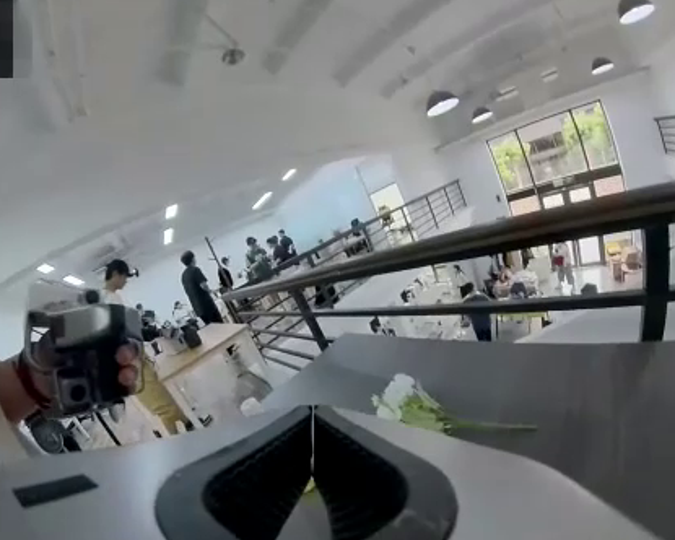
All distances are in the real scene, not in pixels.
From the point at 451,409 to the point at 135,104 it is 11.5 ft.
Measured in 3D, the distance from the point at 199,117 to the point at 475,96 is 19.1 ft.
The distance between the lens and the point at 148,145 is 6.9 ft.
The point at 135,104 and the point at 199,117 differ in depth, and the closer of them is the point at 135,104.
Measured from the camera, the point at 381,402 is 1.4 ft away.
Measured in 3D, the distance from the point at 381,402 to the point at 365,358 is 1.0 ft.
The depth gap between the point at 451,409 and the farther point at 475,96 is 14.6 ft.
